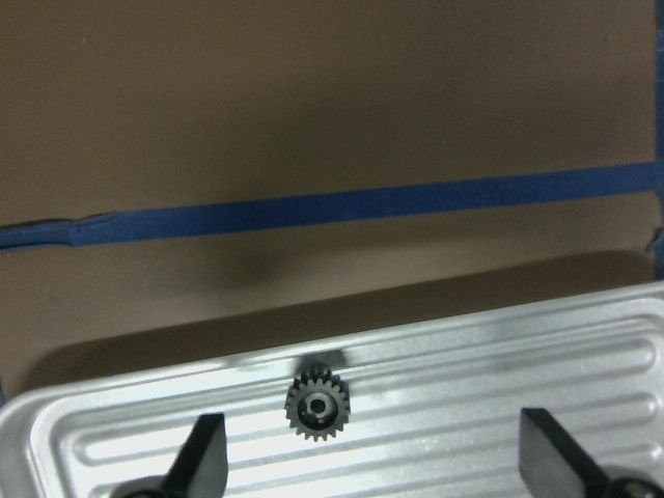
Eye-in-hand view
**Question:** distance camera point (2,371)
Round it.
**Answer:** I'd say 7 inches.

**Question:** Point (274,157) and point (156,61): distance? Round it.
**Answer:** Straight line: 2 inches.

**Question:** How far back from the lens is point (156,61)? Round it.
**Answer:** The camera is 6 inches from point (156,61).

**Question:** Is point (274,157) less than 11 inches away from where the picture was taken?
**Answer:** Yes.

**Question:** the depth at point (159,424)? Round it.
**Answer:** 7 inches, roughly.

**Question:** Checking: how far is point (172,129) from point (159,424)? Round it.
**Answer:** Roughly 4 inches in a straight line.

